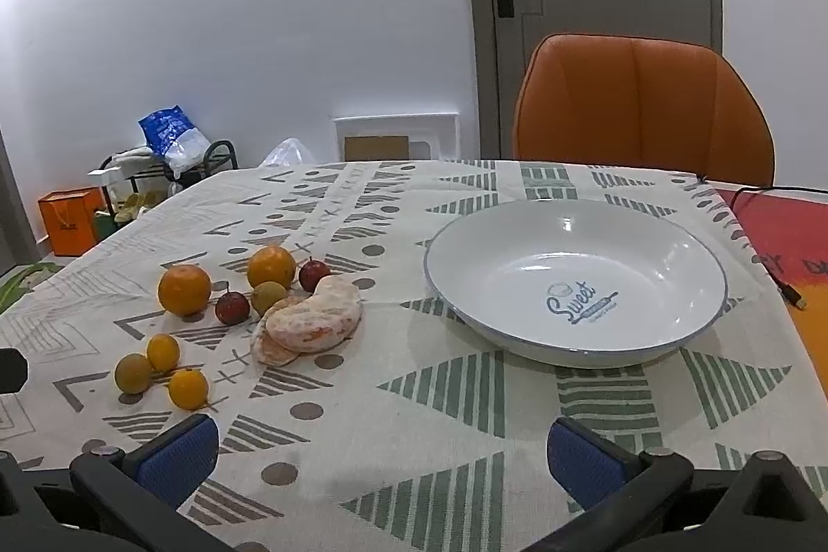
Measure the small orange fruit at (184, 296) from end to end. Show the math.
Actual size ≈ 3.9 cm
Edges: (184, 264), (184, 315)
Size in the image = 315 - 264 = 51 px
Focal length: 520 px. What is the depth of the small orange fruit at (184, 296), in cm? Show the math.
Depth = focal length · actual size / size in the image = 520 · 3.9 / 51 = 39.8 cm
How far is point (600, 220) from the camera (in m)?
0.39
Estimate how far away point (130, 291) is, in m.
0.43
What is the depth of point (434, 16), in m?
1.58
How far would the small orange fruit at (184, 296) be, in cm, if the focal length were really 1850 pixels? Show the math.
Depth = focal length · actual size / size in the image = 1850 · 3.9 / 51 = 141.5 cm
